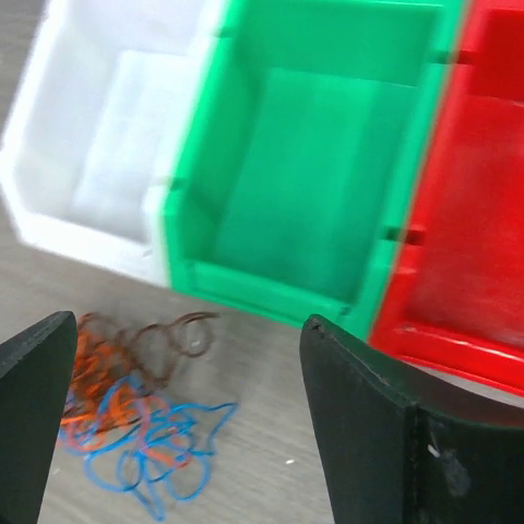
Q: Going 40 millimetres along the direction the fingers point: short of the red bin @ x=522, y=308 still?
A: yep
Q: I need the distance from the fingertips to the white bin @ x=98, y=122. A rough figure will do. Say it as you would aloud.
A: two hundred sixty-six millimetres
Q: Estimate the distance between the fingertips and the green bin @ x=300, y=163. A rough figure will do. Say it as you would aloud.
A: two hundred two millimetres
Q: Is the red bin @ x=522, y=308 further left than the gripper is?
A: nope
